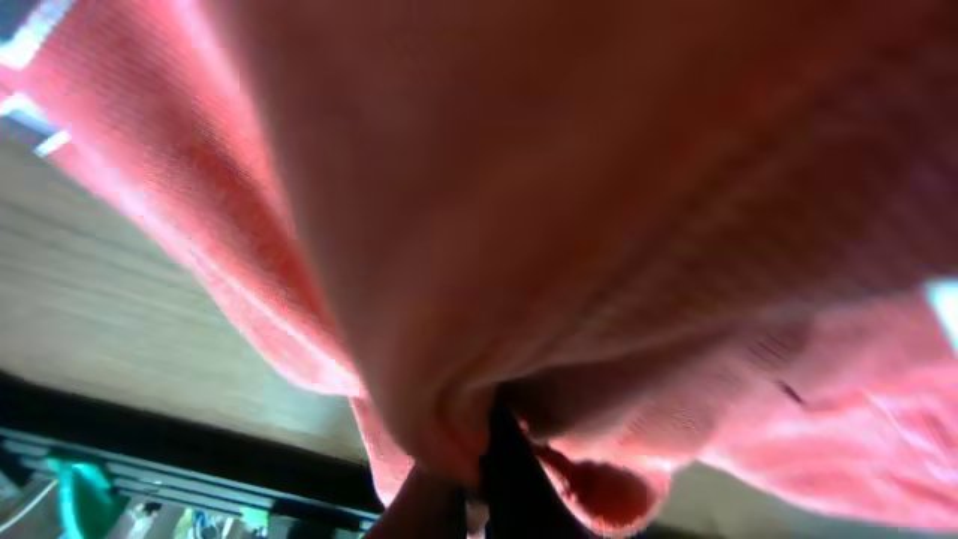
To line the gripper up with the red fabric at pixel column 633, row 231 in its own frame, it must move 42 mm up.
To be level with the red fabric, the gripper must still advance 8 mm.
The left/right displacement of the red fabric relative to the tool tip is 28 mm to the right.
